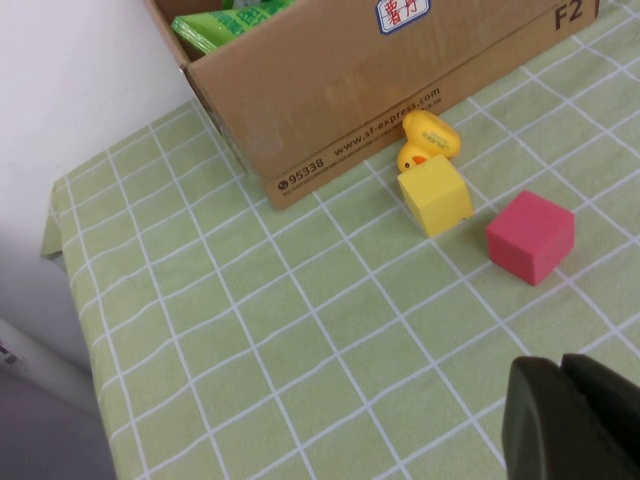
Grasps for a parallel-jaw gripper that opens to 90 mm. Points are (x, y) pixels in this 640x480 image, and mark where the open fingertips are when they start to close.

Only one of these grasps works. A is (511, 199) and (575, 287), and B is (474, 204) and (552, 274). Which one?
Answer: A

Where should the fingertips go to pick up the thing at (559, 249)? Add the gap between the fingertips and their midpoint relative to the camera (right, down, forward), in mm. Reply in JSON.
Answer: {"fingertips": [[484, 225], [583, 271]], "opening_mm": 71, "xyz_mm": [142, 0, 402]}

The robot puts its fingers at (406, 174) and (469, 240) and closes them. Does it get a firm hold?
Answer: Yes

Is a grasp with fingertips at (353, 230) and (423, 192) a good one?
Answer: No

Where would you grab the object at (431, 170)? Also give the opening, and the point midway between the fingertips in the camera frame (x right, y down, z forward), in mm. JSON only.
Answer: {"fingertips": [[399, 223], [473, 187]], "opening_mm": 60, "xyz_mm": [88, -31, 444]}

